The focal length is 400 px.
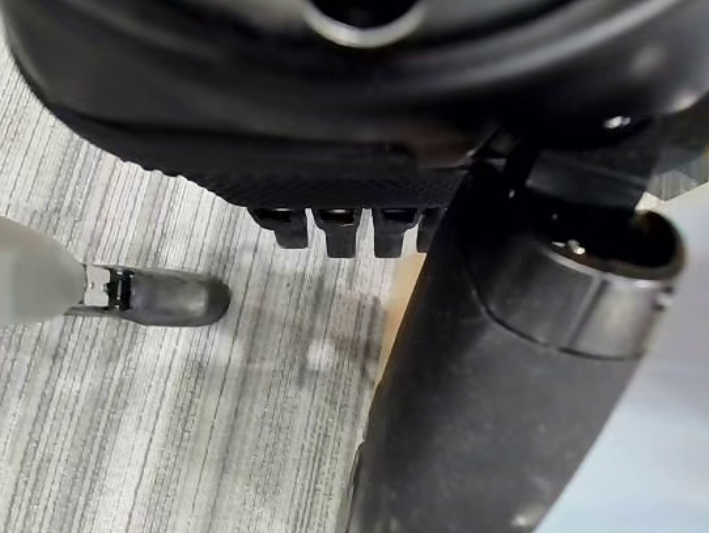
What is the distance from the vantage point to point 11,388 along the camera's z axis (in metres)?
0.461

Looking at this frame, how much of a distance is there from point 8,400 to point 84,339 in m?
0.099

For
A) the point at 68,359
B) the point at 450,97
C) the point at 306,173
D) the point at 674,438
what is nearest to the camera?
the point at 450,97

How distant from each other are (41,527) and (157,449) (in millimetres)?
140

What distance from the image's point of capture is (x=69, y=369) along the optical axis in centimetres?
47.4

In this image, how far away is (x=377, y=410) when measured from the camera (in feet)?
0.281

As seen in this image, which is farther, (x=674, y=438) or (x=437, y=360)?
(x=674, y=438)

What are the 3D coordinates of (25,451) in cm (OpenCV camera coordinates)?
(-36.8, 20.7, 45.5)

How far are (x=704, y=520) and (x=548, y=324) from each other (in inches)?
7.09

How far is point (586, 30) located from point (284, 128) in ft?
0.130

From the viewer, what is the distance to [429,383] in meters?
0.071

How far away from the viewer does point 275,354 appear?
0.521m

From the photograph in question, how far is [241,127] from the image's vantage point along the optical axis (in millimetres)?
60

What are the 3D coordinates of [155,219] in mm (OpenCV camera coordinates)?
(-250, -59, 516)

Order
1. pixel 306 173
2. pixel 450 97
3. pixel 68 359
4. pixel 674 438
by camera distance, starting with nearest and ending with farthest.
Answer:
pixel 450 97 < pixel 306 173 < pixel 674 438 < pixel 68 359

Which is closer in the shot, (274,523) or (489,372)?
(489,372)

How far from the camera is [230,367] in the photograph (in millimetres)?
507

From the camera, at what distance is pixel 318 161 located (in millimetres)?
66

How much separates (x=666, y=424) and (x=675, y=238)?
6.91 inches

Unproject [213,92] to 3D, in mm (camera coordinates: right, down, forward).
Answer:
(-19, -23, 55)

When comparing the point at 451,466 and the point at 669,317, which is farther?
the point at 669,317

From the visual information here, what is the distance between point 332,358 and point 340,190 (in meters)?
0.474

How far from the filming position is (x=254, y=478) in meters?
0.493
